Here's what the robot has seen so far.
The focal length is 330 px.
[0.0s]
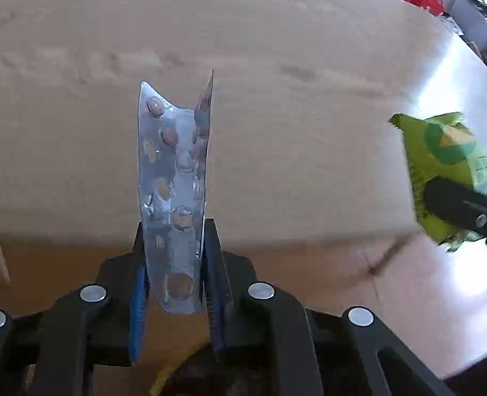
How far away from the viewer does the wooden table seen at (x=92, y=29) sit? It's roughly 10.4 inches from the lens.
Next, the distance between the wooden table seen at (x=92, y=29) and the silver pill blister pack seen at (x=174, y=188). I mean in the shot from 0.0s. About 10.2 inches, straight-line.
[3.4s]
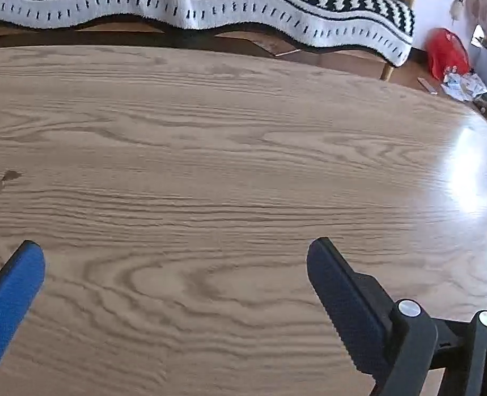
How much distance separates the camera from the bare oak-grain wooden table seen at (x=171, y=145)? Approximately 12.8 inches.
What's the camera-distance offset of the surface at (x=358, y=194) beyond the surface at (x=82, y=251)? 4.4 inches farther.
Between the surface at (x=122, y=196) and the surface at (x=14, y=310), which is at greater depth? The surface at (x=122, y=196) sits farther back.
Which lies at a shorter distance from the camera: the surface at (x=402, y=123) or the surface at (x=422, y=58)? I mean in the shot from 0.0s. Looks like the surface at (x=402, y=123).
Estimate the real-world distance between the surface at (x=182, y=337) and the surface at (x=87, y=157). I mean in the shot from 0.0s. 18.3 inches or so.
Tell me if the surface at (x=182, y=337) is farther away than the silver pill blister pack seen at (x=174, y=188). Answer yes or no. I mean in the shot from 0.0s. yes
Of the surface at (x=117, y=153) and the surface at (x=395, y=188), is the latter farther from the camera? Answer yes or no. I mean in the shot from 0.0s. yes
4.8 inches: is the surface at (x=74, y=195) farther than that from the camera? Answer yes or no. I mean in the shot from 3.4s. yes
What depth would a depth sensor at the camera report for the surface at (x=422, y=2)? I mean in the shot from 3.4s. I'd say 65.9 inches.
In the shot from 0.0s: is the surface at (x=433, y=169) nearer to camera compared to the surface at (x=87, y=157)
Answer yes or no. yes
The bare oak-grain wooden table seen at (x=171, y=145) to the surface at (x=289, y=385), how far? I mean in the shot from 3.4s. I'd say 9.8 inches.
